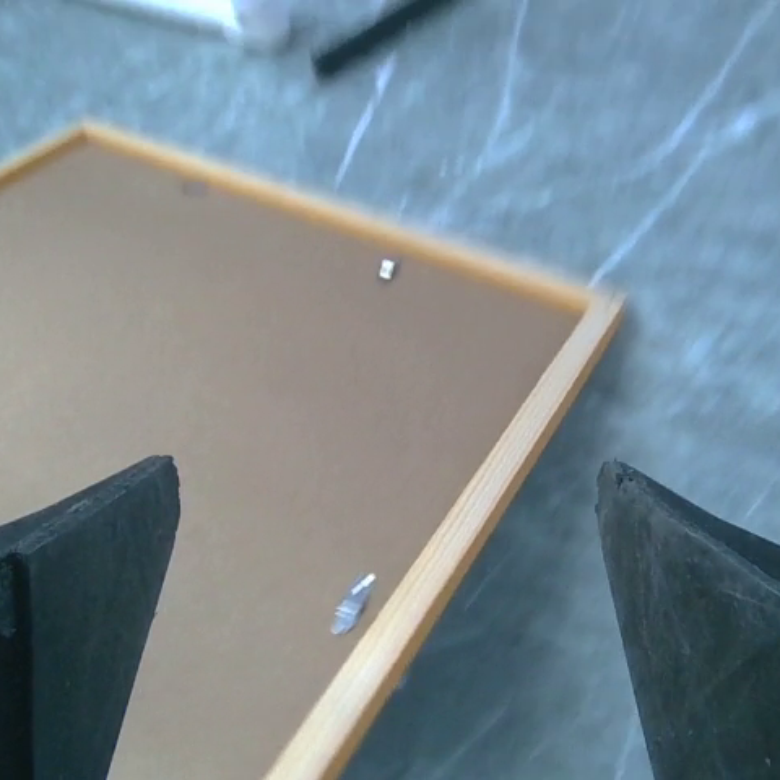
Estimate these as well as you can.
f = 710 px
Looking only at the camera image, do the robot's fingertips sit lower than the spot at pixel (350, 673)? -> no
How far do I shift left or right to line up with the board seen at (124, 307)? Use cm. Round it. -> left: 16 cm
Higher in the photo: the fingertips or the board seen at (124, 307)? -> the board seen at (124, 307)
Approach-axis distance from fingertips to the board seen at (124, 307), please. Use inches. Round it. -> 8 in
